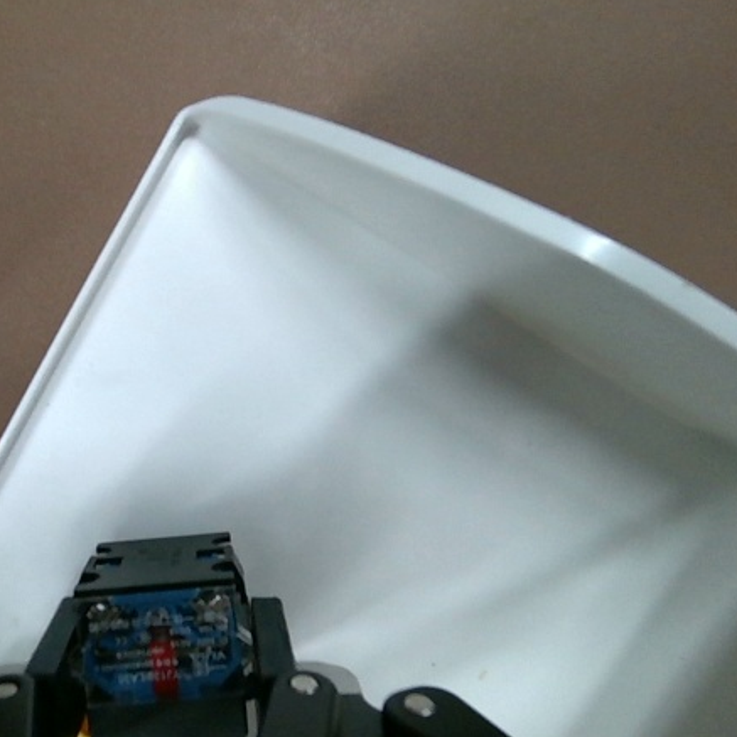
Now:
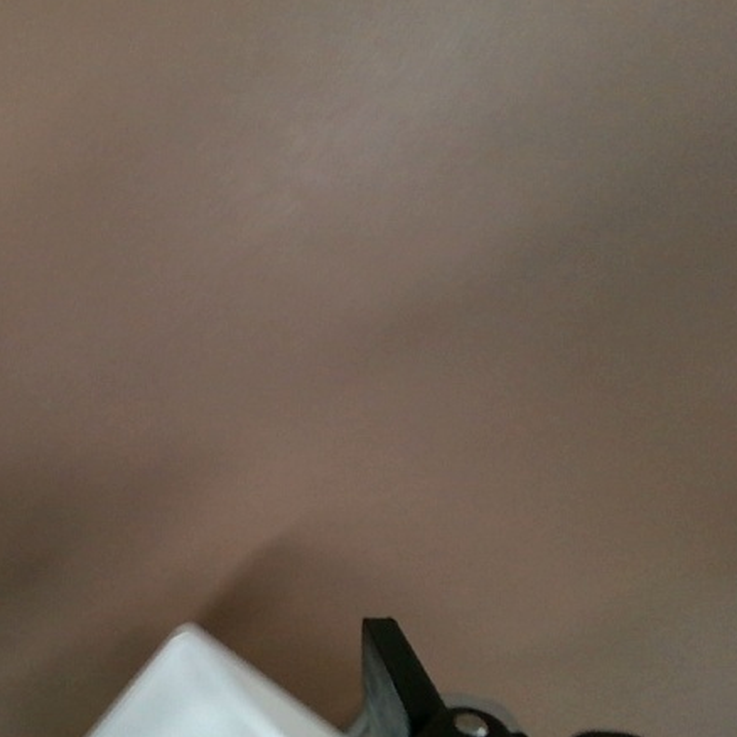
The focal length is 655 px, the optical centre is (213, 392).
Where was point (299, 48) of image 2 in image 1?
out of view
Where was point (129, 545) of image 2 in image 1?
[81, 157]
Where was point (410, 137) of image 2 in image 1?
out of view
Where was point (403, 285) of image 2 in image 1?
out of view
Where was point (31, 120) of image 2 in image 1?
out of view
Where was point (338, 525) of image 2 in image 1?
[437, 70]
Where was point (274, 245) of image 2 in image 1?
out of view
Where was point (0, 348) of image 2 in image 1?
out of view
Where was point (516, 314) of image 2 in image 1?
out of view
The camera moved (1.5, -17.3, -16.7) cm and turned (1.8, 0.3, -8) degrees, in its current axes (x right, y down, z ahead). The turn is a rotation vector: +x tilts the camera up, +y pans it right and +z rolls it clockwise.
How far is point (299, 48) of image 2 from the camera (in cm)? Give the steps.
Same point in image 1: out of view, so can't triangulate
Depth by eye ≈ 36.1 cm
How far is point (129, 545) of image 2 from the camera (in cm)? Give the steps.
Same point in image 1: (81, 157)
Lens distortion: small
Corrected for the turn = (81, 157) rotated by (-1.8, -0.3, 8) degrees = (111, 164)
Shift in y = 164 - 545 = -381 px
Pixels from centre = 164 - 392 = -228 px
Depth = (focal length · move down - pixels from centre · move ahead) / shift = (655 · (-17.3) - (-228) · (-16.7)) / (-381) = (-11331.5 - 3807.6) / (-381) = -15139.1 / (-381) = 39.7 cm
